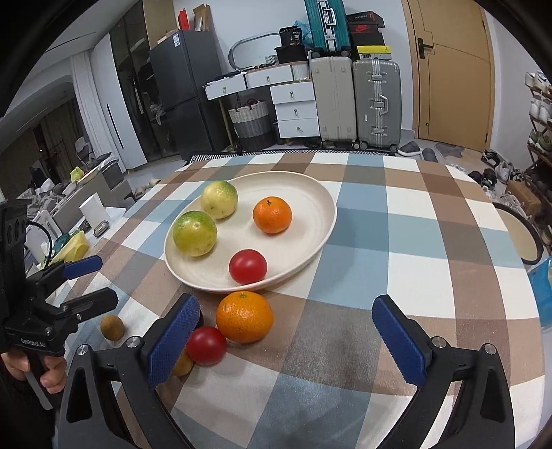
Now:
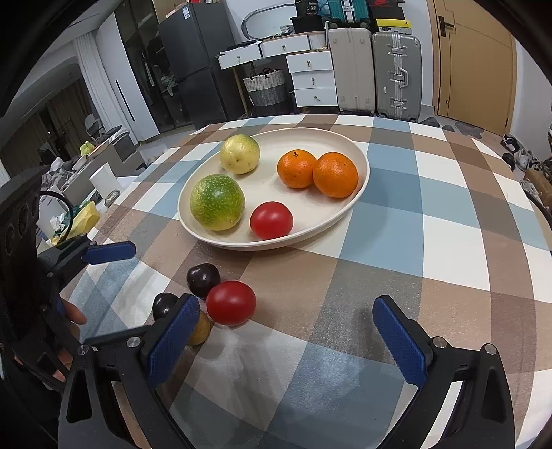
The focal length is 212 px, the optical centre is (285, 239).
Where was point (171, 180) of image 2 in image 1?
[158, 219]
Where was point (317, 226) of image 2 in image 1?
[289, 270]
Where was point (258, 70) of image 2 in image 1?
[243, 102]
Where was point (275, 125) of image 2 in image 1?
[254, 166]
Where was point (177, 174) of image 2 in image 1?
[163, 213]
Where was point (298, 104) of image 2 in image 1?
[282, 136]
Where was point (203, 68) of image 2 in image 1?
[190, 98]
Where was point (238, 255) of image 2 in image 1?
[218, 298]
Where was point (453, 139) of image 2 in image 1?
[426, 169]
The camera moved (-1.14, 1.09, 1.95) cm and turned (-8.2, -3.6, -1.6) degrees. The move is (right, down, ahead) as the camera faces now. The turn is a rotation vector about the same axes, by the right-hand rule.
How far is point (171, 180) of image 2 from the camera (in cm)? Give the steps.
Match in image 1: (158, 219)
Lens distortion: too large to triangulate
Estimated depth ≈ 30.6 cm
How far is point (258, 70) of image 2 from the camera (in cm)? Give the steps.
Match in image 1: (243, 102)
Lens distortion: too large to triangulate
Estimated depth ≈ 193.7 cm
